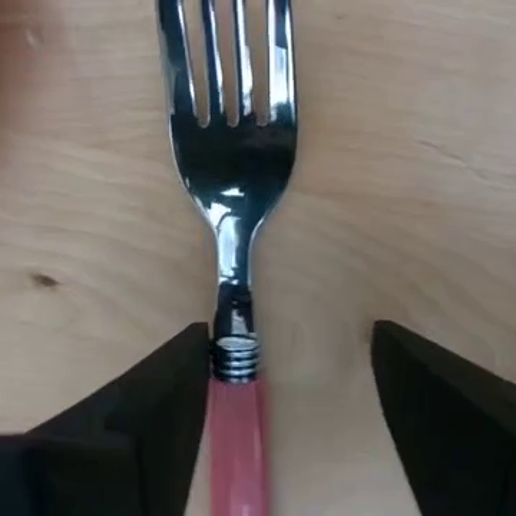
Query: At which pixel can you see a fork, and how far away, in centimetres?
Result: (x=234, y=171), 9.9 centimetres
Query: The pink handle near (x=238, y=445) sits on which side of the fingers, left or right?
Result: left
